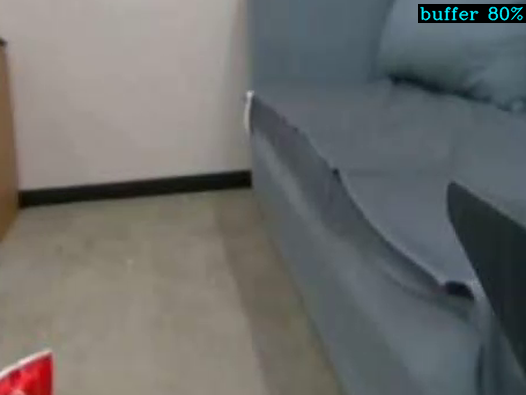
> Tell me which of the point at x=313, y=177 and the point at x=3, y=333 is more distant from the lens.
The point at x=3, y=333 is deeper.
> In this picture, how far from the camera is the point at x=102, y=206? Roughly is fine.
Depth: 1.9 meters.
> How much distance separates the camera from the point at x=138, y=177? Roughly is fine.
It's roughly 2.0 meters from the lens.
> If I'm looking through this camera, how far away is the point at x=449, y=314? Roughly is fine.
Approximately 0.6 meters.
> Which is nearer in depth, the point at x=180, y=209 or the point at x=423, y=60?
the point at x=423, y=60
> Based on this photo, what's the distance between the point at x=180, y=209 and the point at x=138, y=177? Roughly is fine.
About 0.2 meters apart.
